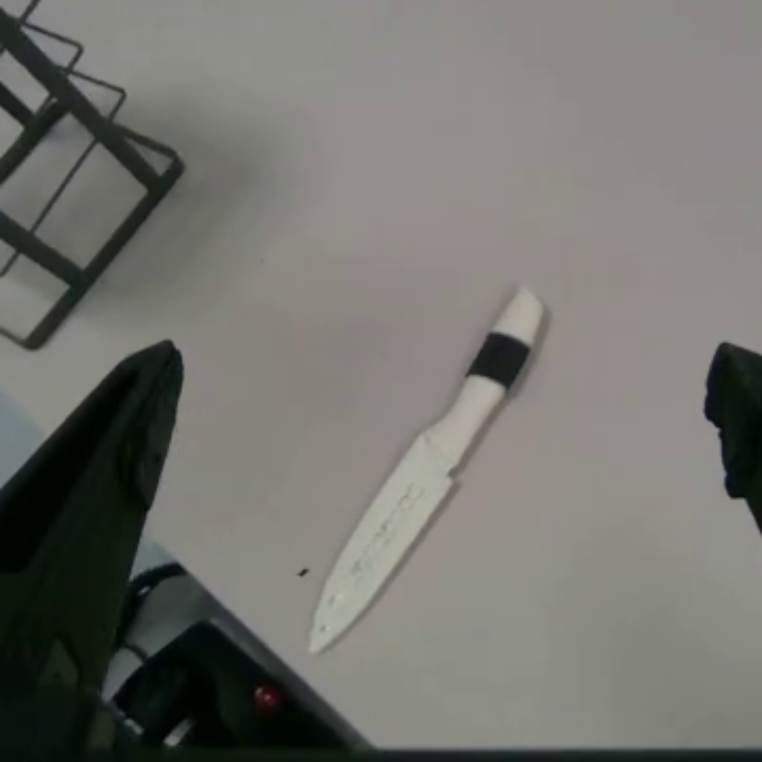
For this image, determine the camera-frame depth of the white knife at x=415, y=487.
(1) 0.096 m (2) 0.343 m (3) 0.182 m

2

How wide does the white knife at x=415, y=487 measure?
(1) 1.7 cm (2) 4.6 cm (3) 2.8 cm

3

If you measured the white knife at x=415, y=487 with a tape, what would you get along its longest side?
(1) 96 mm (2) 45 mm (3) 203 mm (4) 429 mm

3

